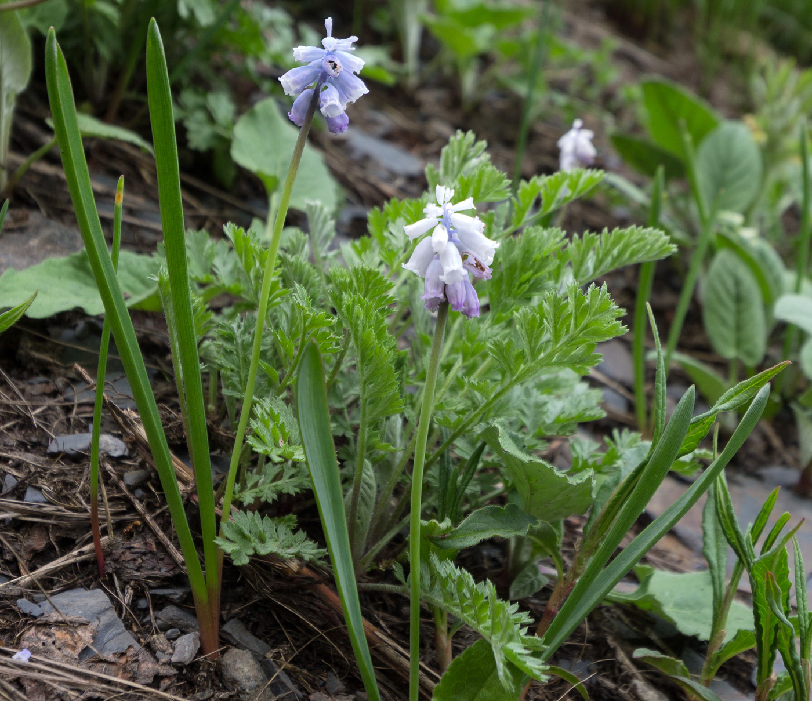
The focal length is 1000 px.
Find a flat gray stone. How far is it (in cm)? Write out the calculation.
Pixel: (95, 617)
Edge pixels: (56, 594), (139, 649)
Size in the image = sqrt((139 - 56)^2 + (649 - 594)^2) = 100 px
Actual size ≈ 2.7 cm
Depth = focal length * actual size / size in the image = 1000 * 2.7 / 100 = 27.0 cm
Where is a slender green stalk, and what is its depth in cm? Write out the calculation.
Pixel: (185, 316)
Edge pixels: (151, 24), (214, 652)
Size in the image = sqrt((214 - 151)^2 + (652 - 24)^2) = 631 px
Actual size ≈ 16.0 cm
Depth = focal length * actual size / size in the image = 1000 * 16.0 / 631 = 25.4 cm
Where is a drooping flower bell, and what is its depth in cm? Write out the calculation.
Pixel: (450, 253)
Edge pixels: (440, 185), (456, 310)
Size in the image = sqrt((456 - 440)^2 + (310 - 185)^2) = 126 px
Actual size ≈ 3.1 cm
Depth = focal length * actual size / size in the image = 1000 * 3.1 / 126 = 24.6 cm
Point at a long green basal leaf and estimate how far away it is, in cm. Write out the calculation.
Pixel: (115, 297)
Edge pixels: (50, 33), (204, 609)
Size in the image = sqrt((204 - 50)^2 + (609 - 33)^2) = 596 px
Actual size ≈ 14.8 cm
Depth = focal length * actual size / size in the image = 1000 * 14.8 / 596 = 24.8 cm
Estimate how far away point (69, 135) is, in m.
0.242
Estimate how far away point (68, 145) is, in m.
0.239
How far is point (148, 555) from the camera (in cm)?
29.6
